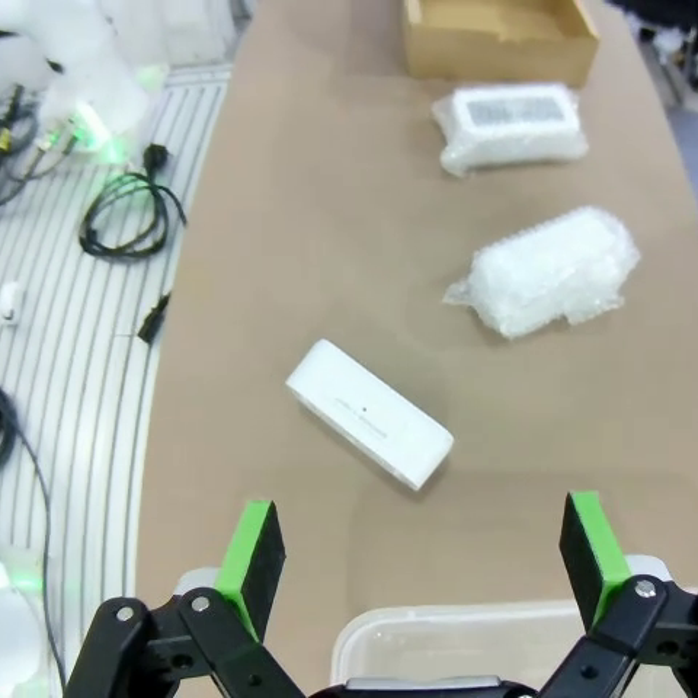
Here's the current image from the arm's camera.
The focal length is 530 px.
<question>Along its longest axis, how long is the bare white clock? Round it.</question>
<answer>13 centimeters</answer>
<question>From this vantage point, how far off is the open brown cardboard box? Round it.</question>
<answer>56 centimeters</answer>
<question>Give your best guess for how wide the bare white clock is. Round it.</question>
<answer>5 centimeters</answer>
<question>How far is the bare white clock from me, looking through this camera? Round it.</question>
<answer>40 centimeters</answer>
